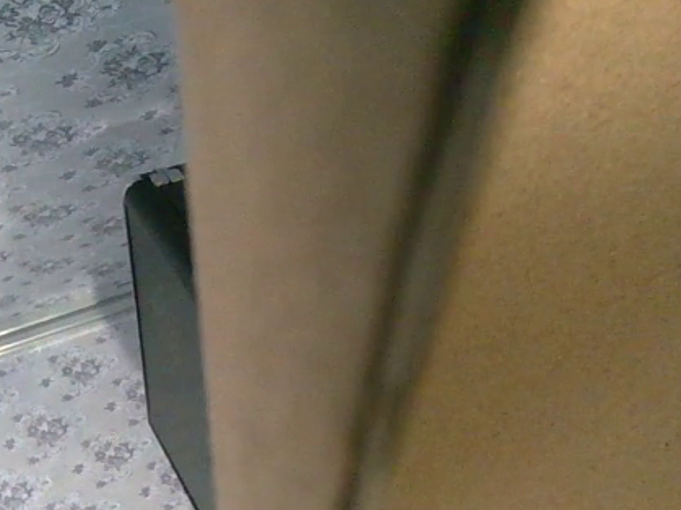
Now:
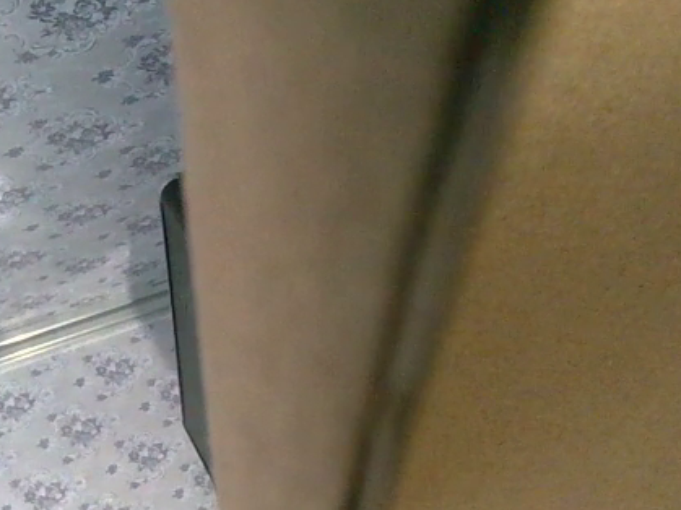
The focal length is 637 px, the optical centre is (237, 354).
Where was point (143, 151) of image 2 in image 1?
[107, 153]
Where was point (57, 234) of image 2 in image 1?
[22, 235]
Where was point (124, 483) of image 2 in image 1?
[90, 482]
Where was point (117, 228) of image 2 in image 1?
[82, 229]
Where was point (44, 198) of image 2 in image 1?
[9, 199]
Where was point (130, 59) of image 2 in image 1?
[94, 63]
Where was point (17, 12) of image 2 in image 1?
out of view
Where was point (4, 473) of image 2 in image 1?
out of view
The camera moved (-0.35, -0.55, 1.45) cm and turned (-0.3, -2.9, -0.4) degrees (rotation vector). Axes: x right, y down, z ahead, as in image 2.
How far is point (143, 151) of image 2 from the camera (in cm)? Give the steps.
Same point in image 1: (107, 153)
Lens distortion: small
With the camera's turn undone = (107, 153) rotated by (0.3, 2.9, 0.4) degrees = (141, 150)
Shift in x = 141 - 143 = -2 px, too small to triangulate
Depth ≈ 50.4 cm
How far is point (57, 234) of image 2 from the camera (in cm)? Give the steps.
Same point in image 1: (22, 235)
Lens distortion: small
With the camera's turn undone = (22, 235) rotated by (0.3, 2.9, 0.4) degrees = (58, 232)
Shift in y = 232 - 234 = -2 px, too small to triangulate
Depth ≈ 58.3 cm
